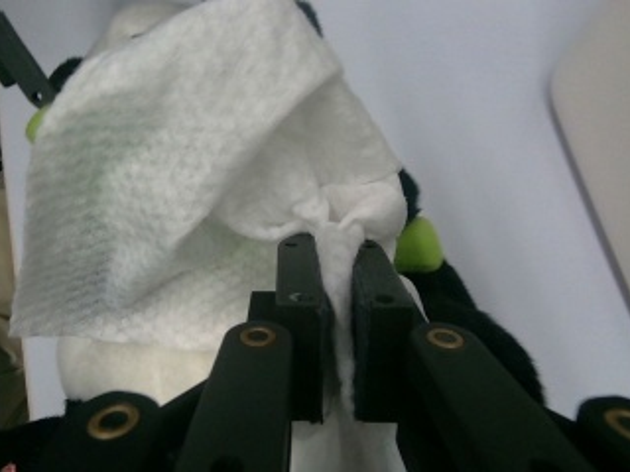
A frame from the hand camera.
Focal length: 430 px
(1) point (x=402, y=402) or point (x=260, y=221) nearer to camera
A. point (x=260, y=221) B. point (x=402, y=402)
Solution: B
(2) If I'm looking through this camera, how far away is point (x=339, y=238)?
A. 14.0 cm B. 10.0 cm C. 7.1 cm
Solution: B
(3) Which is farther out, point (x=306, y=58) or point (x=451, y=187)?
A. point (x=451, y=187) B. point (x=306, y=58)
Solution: A
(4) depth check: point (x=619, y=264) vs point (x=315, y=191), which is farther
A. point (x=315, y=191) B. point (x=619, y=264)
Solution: B
